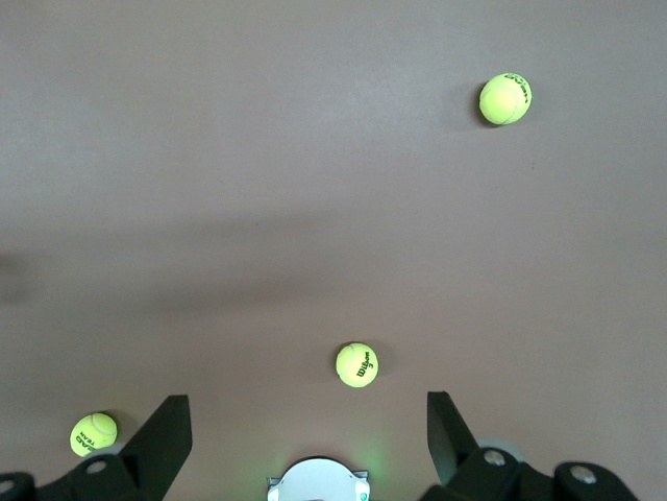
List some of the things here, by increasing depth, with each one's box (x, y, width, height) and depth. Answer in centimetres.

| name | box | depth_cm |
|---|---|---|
| yellow tennis ball | [479, 73, 54, 52] | 53.5 |
| yellow tennis ball | [336, 342, 42, 45] | 63.3 |
| yellow tennis ball | [70, 413, 48, 43] | 66.9 |

